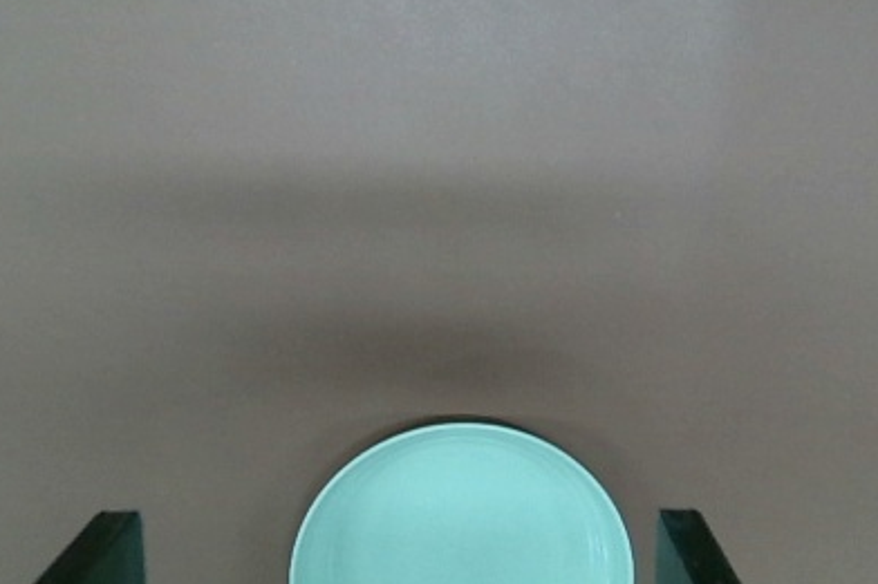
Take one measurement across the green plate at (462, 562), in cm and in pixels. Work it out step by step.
Real size ≈ 19.8 cm
Edges: (290, 576), (632, 576)
Size in pixels = 632 − 290 = 342 px
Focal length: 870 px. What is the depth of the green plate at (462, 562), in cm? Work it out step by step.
Distance = focal length × real size ÷ size in pixels = 870 × 19.8 ÷ 342 = 50.4 cm
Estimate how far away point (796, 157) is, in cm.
49.3
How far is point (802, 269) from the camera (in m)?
0.503
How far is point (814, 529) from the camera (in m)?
0.527
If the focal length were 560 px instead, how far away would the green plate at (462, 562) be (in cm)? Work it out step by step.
Distance = focal length × real size ÷ size in pixels = 560 × 19.8 ÷ 342 = 32.4 cm
